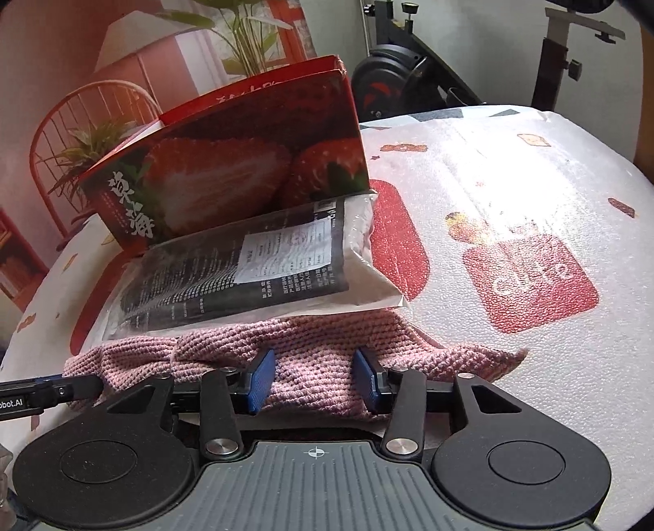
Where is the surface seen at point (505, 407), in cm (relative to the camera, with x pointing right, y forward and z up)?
(5.2, 6.5, -3.3)

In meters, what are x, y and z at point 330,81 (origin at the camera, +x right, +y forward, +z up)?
(0.013, 0.194, 0.154)

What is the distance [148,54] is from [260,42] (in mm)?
315

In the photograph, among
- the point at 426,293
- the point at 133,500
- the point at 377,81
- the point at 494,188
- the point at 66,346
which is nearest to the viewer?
the point at 133,500

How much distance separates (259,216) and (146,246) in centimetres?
16.1

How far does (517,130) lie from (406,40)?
0.686 meters

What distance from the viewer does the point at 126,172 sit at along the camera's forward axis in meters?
0.252

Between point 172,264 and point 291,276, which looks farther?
point 172,264

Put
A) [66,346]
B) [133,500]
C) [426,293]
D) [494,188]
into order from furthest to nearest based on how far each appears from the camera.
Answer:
[66,346], [494,188], [426,293], [133,500]

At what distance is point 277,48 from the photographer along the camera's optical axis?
0.686 meters

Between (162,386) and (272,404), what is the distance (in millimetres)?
63

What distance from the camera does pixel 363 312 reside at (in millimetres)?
143

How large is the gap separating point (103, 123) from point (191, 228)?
617mm

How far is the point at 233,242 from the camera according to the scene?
0.248 m

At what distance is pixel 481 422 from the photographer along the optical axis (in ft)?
0.192

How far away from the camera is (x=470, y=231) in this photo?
21.8 cm

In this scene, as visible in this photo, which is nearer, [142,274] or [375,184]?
[142,274]

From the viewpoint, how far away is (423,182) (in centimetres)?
28.2

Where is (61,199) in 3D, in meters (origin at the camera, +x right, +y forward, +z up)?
(-0.697, 0.607, 0.239)

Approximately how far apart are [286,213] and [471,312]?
169 millimetres

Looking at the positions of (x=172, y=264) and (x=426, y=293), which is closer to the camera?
(x=426, y=293)

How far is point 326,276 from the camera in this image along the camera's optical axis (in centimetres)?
18.5

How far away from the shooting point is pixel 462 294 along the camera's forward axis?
0.183m
